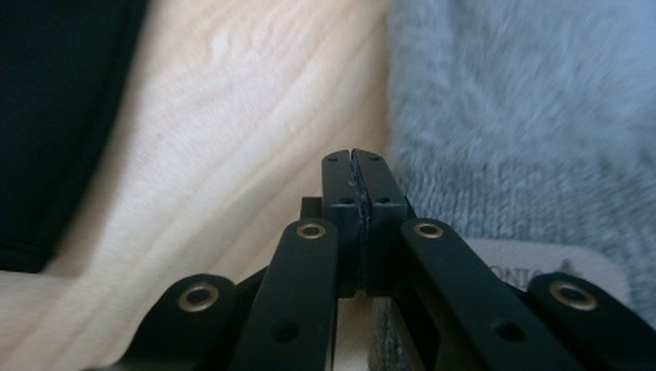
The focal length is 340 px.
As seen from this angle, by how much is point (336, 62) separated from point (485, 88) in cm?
6.7

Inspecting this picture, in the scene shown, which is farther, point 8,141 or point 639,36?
point 639,36

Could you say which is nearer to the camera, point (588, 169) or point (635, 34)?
point (588, 169)

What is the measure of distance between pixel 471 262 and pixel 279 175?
8.1 cm

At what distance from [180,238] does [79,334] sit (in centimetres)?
3.9

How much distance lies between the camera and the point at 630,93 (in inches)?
6.30

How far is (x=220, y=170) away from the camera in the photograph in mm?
123

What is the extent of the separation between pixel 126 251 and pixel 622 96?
22.2 cm

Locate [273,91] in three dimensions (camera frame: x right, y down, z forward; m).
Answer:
(-0.023, -0.038, 0.137)

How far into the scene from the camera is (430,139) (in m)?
0.13

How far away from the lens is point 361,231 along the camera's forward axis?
0.08m

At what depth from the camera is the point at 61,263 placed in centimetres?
10.4

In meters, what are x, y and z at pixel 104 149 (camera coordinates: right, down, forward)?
(-0.075, -0.012, 0.112)

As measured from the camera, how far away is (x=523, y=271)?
0.12 metres

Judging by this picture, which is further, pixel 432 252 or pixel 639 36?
pixel 639 36

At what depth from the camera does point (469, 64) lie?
0.494ft

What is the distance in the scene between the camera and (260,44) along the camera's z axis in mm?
141

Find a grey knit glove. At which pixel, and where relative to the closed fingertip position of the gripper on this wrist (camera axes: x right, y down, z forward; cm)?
[534, 116], offset (8.2, -3.3, 3.8)
